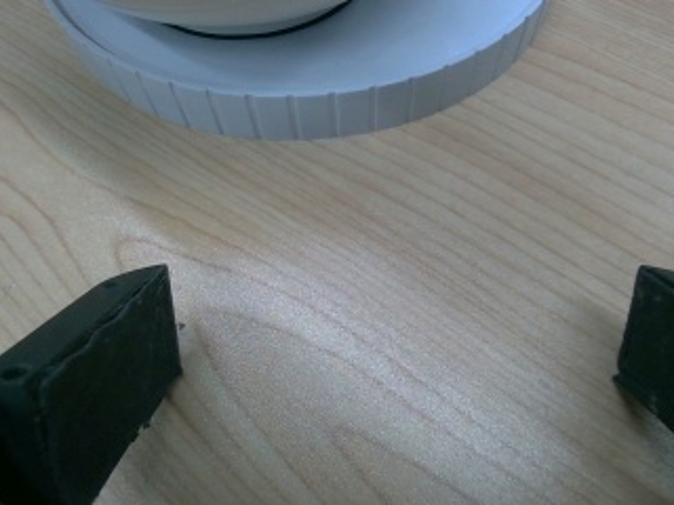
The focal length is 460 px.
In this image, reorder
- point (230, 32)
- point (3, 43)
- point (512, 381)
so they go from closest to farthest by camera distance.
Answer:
1. point (512, 381)
2. point (230, 32)
3. point (3, 43)

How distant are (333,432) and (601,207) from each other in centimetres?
8.2

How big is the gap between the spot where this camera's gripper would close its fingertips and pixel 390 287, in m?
0.010

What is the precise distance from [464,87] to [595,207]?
46 mm

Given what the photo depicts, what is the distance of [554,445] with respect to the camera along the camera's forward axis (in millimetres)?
86

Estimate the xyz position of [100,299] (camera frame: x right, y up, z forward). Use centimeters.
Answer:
(-3.5, -0.7, 7.0)

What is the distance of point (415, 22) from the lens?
12.4 centimetres

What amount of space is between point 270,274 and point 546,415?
65mm

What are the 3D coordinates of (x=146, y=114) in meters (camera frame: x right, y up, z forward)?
(-0.053, 0.038, 0.129)

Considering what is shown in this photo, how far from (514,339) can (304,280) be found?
0.047 meters

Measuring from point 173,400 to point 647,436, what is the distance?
9.3 cm

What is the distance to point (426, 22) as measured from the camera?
12.3 cm

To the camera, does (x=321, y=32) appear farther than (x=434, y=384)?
Yes

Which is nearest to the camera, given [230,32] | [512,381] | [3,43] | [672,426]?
[672,426]

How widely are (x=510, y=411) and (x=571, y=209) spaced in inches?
2.04

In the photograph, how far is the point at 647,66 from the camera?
0.130 metres

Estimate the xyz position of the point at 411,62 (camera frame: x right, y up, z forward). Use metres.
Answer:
(0.019, 0.048, 0.115)

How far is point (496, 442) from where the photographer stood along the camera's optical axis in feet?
0.284

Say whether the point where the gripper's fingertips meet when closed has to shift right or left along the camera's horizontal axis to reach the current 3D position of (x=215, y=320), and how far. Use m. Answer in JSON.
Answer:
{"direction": "left", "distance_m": 0.040}

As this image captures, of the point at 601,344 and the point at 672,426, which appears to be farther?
the point at 601,344

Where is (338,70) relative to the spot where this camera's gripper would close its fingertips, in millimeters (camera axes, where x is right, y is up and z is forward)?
(-14, 52, 4)

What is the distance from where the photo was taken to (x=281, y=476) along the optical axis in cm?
8.6

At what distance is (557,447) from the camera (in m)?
0.086

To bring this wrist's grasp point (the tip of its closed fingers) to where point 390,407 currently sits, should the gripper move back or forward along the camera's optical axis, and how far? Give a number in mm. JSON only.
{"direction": "back", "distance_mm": 21}

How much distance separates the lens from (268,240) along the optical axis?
4.29 inches

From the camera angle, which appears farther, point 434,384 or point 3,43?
point 3,43

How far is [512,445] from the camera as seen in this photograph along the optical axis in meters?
0.086
